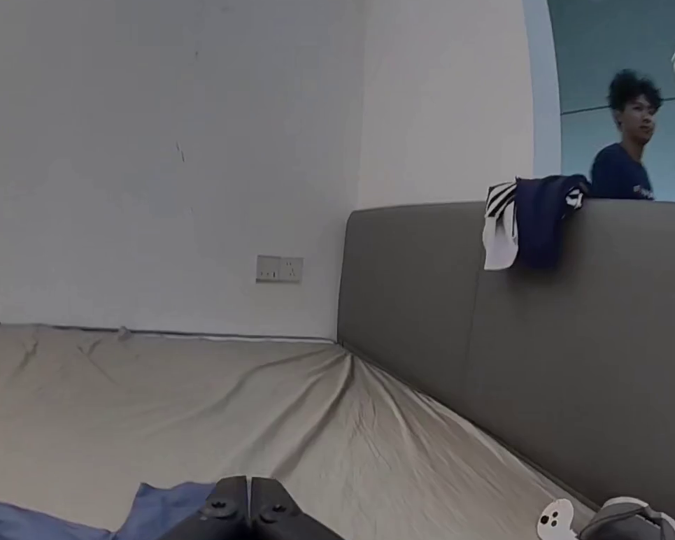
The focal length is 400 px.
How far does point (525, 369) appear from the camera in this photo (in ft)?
2.317

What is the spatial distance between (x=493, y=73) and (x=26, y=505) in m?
1.276

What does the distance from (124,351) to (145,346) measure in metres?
0.094

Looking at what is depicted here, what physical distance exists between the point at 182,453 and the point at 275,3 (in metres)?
1.587

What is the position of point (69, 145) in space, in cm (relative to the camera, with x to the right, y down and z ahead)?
(-88.4, -45.8, 110.4)

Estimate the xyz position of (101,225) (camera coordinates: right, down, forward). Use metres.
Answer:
(-0.791, -0.170, 1.179)

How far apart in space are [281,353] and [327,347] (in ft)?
0.688

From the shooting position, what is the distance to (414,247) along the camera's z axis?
42.92 inches

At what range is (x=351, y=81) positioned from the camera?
152.2 centimetres

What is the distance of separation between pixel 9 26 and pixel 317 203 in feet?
4.553

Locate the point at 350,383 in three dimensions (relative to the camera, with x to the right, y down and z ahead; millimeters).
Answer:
(39, 300, 1033)

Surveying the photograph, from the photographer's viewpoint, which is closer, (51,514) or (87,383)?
(51,514)

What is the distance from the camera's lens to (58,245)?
1117mm

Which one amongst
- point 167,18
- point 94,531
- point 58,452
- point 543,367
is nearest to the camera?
point 94,531

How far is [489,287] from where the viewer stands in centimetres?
81.9

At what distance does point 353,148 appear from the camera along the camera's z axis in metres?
1.547

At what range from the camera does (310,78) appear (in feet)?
4.759

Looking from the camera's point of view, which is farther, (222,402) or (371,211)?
(371,211)

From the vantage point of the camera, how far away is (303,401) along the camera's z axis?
2.827 ft

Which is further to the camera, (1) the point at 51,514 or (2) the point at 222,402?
(2) the point at 222,402

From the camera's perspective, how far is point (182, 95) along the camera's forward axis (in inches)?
49.48

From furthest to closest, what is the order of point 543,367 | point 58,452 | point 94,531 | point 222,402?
point 222,402 → point 543,367 → point 58,452 → point 94,531

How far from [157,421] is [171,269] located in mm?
746
